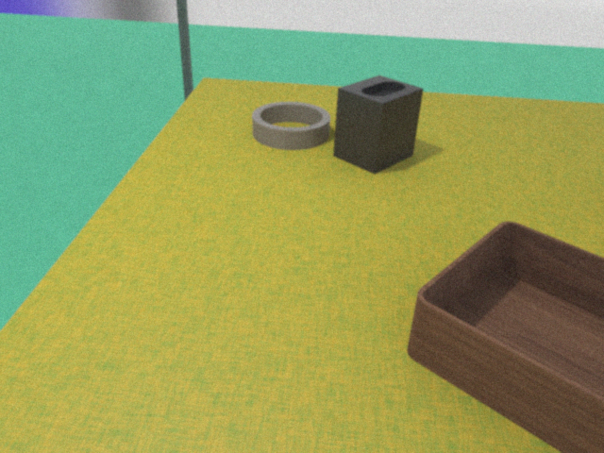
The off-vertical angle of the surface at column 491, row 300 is 90 degrees.
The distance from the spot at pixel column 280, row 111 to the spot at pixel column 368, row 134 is 16.2 centimeters.
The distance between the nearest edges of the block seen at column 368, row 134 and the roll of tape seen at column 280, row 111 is 3.0 centimeters.
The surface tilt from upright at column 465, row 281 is 0 degrees.
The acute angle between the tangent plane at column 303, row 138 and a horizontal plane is 90 degrees.
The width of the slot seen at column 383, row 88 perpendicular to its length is 3.0 centimeters.
